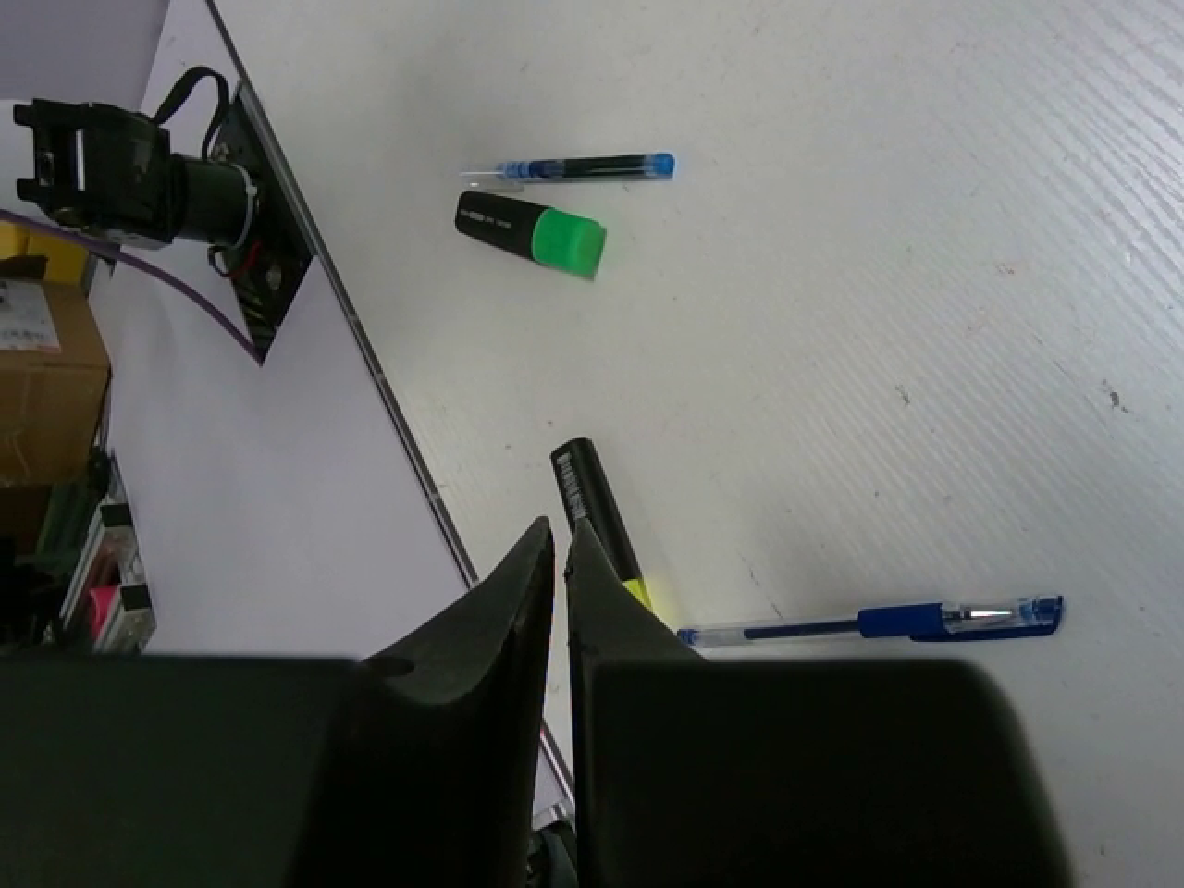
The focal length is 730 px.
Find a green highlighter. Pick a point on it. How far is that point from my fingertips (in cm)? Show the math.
Where the fingertips would meet: pixel (561, 536), depth ≈ 14.9 cm
Green highlighter: pixel (565, 241), depth ≈ 34.3 cm
Ahead = object depth - fingertip depth = 34.3 - 14.9 = 19.4 cm
Right of the fingertips ≈ -0.7 cm
Down from the fingertips ≈ -11.8 cm
Total distance = √(ahead² + right² + down²) = √(19.4² + (-0.7)² + (-11.8)²) = 22.7 cm
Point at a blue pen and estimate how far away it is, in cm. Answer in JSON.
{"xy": [1029, 618], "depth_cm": 22.9}
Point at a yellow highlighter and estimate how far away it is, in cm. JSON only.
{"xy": [585, 491], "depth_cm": 34.5}
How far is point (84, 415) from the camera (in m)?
0.882
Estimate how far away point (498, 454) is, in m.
0.404
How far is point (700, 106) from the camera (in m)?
0.310
